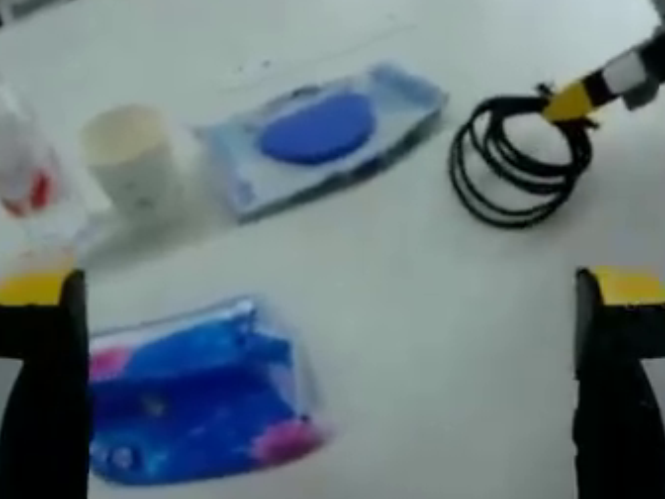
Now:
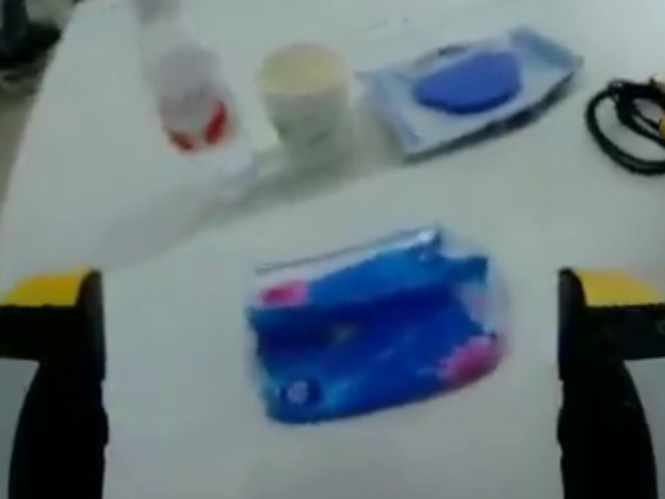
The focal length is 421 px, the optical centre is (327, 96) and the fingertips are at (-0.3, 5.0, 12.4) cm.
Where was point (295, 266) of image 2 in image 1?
[120, 333]
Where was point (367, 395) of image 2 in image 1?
[184, 467]
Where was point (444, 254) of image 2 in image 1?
[257, 330]
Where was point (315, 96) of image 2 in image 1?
[132, 161]
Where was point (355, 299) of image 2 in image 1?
[163, 375]
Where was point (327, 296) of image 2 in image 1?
[139, 368]
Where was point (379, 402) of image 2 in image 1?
[197, 474]
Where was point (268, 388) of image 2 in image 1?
[98, 451]
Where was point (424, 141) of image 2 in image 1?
[258, 199]
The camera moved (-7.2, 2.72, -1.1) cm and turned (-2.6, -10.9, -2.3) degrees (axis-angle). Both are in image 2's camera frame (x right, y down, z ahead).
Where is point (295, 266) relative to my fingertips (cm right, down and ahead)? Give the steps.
In image 1: (120, 333)
Lens distortion: too large to triangulate
Depth by eye: about 25.8 cm
Right of the camera: about -2.0 cm
Down from the camera: about 11.1 cm
From the fingertips = (right, down, depth) - fingertips = (-2.0, 11.1, 25.8) - (-0.3, 5.0, 12.4) = (-1.7, 6.1, 13.4) cm
Would the fingertips close on that exact spot? no
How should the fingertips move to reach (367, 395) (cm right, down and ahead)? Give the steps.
In image 1: (184, 467)
Lens distortion: too large to triangulate
Depth by eye: about 17.3 cm
Right of the camera: about 2.0 cm
Down from the camera: about 15.1 cm
From the fingertips = (right, down, depth) - fingertips = (2.0, 15.1, 17.3) - (-0.3, 5.0, 12.4) = (2.3, 10.1, 4.9) cm
Would the fingertips close on that exact spot? no
